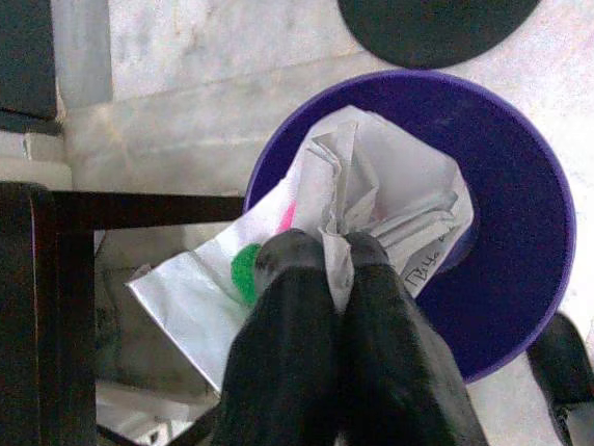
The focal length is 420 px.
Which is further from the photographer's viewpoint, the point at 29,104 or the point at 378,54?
the point at 29,104

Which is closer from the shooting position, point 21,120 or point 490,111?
point 490,111

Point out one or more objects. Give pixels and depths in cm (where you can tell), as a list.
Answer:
- crumpled white paper (371, 206): 11.4 cm
- purple bin (521, 244)

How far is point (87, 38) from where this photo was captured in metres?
0.834

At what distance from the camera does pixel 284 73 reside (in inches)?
26.59

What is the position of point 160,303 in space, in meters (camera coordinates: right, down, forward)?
(-0.037, 0.021, 0.112)

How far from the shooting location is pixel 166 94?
0.774m

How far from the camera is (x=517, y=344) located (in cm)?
33.7

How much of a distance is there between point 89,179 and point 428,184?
2.943ft

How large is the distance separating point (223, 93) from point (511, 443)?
687 mm

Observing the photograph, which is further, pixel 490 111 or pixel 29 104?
pixel 29 104

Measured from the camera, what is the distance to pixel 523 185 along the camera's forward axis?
0.379 metres

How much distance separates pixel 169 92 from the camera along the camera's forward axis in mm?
770

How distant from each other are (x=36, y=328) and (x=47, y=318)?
12 millimetres

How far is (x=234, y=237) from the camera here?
116 mm

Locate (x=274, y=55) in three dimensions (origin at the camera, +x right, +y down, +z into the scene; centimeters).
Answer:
(-3.6, -26.8, 67.8)

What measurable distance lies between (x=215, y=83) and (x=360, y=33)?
0.263m

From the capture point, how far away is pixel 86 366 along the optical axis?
1.323 feet
